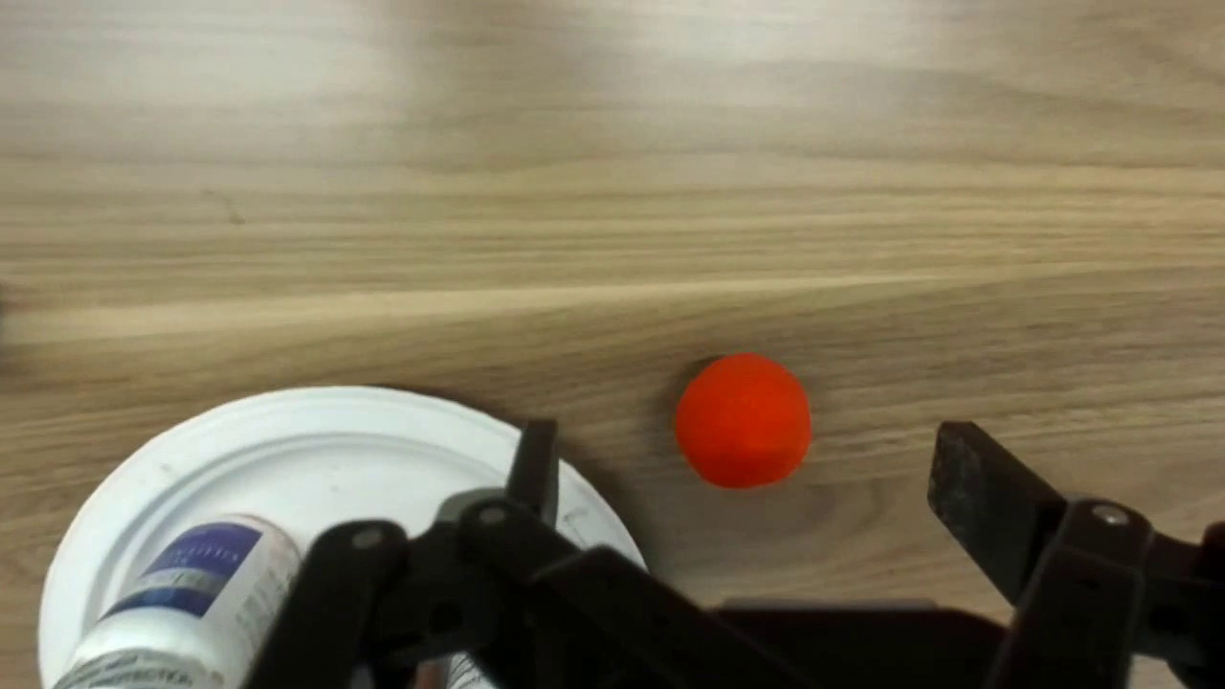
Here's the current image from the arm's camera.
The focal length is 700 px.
### distance camera the ball located at <744, 422>
Don't use digits.
Eight inches

### Would the ball located at <744, 422> make it through a 1.1 inches-wide passage?
No

